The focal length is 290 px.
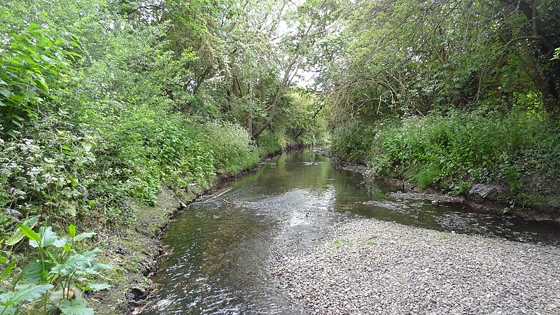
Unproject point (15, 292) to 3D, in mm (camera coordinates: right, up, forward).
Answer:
(-2164, -1109, 2365)

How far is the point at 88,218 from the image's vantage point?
15.8 feet

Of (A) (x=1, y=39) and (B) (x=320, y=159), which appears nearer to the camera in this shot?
(A) (x=1, y=39)

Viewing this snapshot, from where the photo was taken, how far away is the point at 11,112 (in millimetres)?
4242

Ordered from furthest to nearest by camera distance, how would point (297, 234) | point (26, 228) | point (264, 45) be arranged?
point (264, 45), point (297, 234), point (26, 228)

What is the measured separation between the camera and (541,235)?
652cm

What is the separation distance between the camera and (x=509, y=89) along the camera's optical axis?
10.8 m

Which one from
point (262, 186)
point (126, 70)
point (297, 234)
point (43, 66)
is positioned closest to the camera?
point (43, 66)

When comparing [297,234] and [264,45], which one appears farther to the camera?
[264,45]

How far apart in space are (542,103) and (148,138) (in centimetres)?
1334

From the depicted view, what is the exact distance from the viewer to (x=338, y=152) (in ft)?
74.9

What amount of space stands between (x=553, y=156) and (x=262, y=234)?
26.0 ft

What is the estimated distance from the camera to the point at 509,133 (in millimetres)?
8852

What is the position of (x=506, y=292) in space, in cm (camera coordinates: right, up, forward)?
(316, -189, 403)

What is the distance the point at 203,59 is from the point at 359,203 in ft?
34.6

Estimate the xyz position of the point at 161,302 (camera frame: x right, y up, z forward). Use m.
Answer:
(-1.78, -2.18, 4.34)

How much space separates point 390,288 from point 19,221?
494 cm

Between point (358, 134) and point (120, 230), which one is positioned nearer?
point (120, 230)

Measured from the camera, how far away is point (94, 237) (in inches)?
187

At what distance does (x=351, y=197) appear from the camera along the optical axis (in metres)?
11.0

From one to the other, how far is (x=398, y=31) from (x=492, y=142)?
465 cm

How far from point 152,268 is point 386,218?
6.09m

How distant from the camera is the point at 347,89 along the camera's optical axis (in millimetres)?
15742
